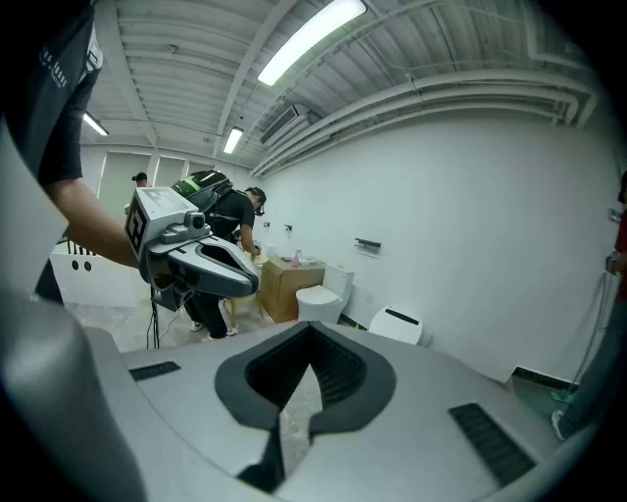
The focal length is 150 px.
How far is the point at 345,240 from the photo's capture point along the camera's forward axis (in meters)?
2.028

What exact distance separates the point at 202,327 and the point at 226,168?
4.852m

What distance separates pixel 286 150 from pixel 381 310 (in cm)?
331.8

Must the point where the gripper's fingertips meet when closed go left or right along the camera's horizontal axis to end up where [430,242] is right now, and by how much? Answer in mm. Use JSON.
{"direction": "right", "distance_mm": 1163}

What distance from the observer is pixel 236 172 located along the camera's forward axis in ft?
14.385

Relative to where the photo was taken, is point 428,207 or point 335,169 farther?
point 335,169

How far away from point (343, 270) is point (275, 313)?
95.1 centimetres

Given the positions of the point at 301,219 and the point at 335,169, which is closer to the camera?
the point at 335,169

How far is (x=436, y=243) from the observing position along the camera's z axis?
3.781 ft

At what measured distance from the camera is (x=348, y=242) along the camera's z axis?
1.986 m

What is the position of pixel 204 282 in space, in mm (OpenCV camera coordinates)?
(-111, 36, 133)

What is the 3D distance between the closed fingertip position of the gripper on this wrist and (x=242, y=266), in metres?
0.105

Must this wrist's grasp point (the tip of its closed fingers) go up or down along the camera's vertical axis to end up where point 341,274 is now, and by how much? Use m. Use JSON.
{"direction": "down", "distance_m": 0.252}

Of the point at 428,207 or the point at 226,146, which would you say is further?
the point at 226,146

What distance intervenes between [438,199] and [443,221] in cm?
21.9

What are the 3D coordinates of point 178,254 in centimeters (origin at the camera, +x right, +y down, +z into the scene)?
(-14.3, 0.7, 13.0)

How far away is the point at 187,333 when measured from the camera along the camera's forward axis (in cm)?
110.2

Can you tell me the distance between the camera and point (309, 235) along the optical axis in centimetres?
268.1

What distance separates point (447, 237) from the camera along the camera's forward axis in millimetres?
1075

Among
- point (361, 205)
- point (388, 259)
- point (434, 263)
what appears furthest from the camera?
point (361, 205)

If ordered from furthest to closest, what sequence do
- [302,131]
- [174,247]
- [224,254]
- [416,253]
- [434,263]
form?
[302,131], [416,253], [434,263], [224,254], [174,247]

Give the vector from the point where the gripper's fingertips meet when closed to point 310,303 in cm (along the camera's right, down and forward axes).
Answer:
(0.2, 50.4, 133.6)

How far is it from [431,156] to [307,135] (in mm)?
2000

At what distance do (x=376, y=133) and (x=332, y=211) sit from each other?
4.281 ft

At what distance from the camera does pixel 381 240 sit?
161.4cm

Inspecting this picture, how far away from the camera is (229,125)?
2.376 meters

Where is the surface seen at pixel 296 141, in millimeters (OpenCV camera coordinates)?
(-256, -1928, 2330)
